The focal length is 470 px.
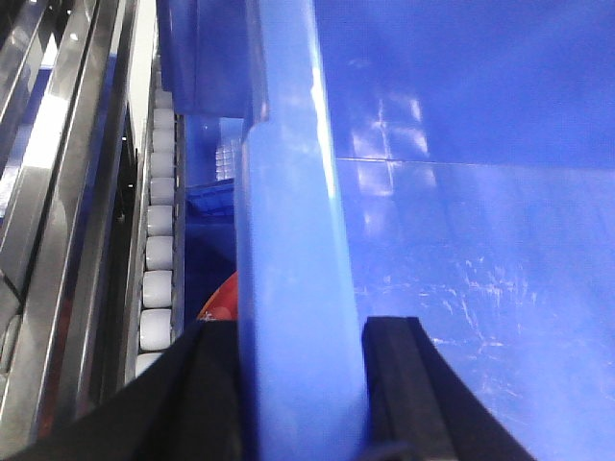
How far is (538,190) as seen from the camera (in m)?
0.336

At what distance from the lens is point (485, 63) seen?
0.254 meters

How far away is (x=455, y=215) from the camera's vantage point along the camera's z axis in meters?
0.317

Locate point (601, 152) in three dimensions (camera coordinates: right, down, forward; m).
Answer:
(0.210, -0.041, 0.332)

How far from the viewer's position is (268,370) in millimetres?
81

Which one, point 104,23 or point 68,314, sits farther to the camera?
point 104,23

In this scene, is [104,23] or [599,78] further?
[104,23]

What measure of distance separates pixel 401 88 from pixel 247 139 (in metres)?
0.186

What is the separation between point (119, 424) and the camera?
6.9 centimetres

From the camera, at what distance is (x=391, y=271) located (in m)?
0.290

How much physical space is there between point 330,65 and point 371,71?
23 mm

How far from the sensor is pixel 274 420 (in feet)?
0.254

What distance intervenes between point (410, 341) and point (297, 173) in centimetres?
4.0

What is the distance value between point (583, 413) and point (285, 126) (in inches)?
10.77

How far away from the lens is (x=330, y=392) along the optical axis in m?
0.080

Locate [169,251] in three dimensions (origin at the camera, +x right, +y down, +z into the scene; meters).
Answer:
(-0.113, 0.036, 0.428)

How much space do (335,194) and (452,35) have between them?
0.172 metres

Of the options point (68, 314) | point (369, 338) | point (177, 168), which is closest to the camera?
point (369, 338)

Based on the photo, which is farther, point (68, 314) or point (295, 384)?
point (68, 314)

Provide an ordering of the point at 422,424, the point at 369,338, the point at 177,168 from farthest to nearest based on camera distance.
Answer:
the point at 177,168 → the point at 369,338 → the point at 422,424

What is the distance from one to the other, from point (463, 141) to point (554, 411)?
17.0cm

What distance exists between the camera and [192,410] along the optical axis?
77 mm

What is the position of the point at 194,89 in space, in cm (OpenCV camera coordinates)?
(-7.7, -9.2, 36.2)
